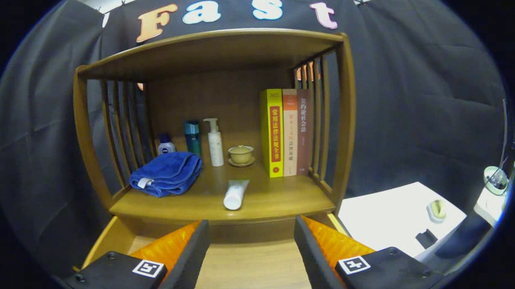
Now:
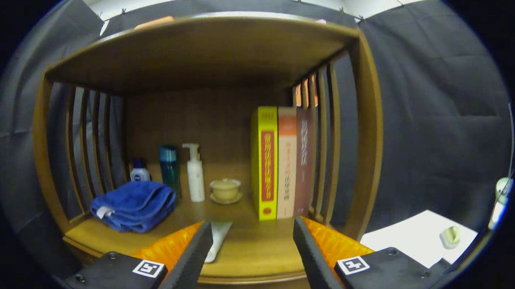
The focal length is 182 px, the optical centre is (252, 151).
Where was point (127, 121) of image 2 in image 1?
[151, 103]
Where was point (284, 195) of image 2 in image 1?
[289, 157]
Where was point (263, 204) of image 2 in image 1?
[272, 164]
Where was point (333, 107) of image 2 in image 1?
[324, 89]
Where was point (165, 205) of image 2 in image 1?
[195, 170]
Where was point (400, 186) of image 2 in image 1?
[395, 156]
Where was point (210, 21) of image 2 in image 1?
[229, 33]
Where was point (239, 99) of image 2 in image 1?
[249, 79]
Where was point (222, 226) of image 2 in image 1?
[242, 183]
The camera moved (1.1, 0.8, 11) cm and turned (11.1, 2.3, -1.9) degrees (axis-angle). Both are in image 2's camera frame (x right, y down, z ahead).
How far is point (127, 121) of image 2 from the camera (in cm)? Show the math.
Match in image 1: (151, 103)
Lens distortion: too large to triangulate
Estimated depth ≈ 48.5 cm
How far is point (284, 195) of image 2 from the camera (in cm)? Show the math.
Match in image 1: (289, 157)
Lens distortion: too large to triangulate
Estimated depth ≈ 37.9 cm
